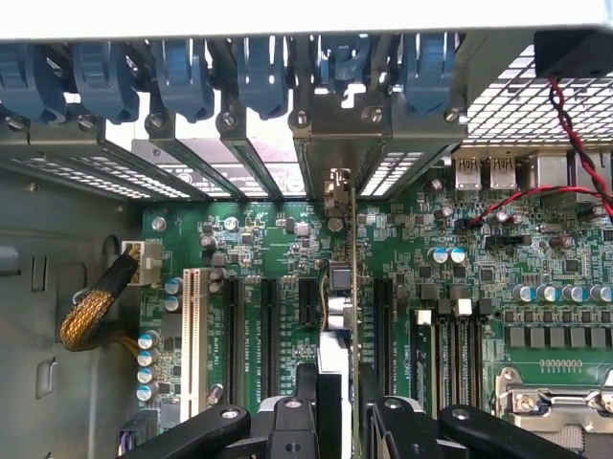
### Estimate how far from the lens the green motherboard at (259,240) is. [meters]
0.213

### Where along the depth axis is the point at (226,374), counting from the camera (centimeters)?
20.7

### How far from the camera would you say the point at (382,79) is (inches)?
4.0

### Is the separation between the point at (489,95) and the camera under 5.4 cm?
Nope.

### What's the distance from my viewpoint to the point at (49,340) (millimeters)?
154

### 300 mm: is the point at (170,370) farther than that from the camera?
Nope.

